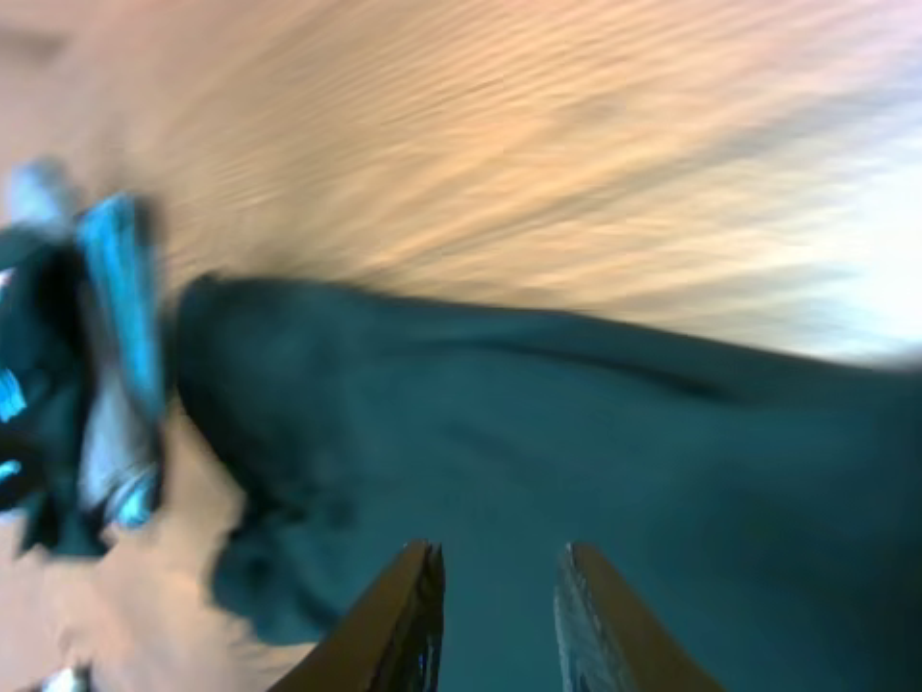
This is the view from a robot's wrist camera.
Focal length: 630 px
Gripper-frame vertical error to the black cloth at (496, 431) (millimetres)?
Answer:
down by 54 mm
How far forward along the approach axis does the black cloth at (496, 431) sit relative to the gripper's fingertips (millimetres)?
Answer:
124 mm
